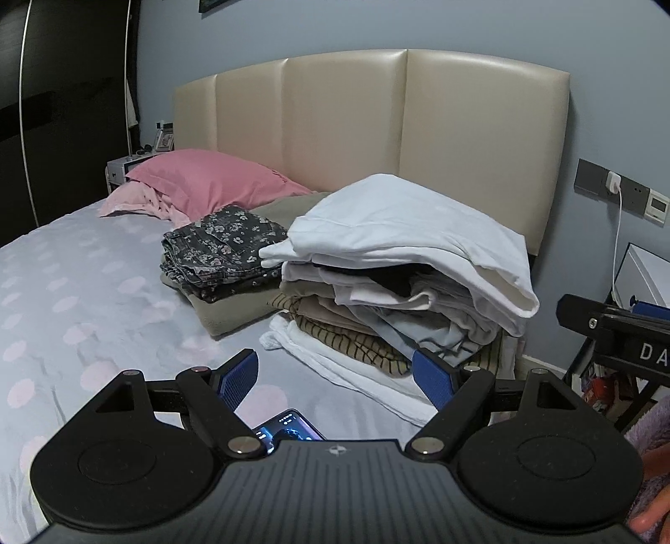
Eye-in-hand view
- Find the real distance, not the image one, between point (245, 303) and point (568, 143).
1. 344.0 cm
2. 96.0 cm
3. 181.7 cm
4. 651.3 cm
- 2.
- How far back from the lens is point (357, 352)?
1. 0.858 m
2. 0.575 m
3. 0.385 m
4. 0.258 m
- 3.
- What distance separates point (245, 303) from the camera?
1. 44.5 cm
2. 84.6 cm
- 1.
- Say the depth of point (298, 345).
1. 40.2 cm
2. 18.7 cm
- 1.
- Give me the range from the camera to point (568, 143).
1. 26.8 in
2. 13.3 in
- 1.
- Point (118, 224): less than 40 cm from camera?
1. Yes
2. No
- 2.
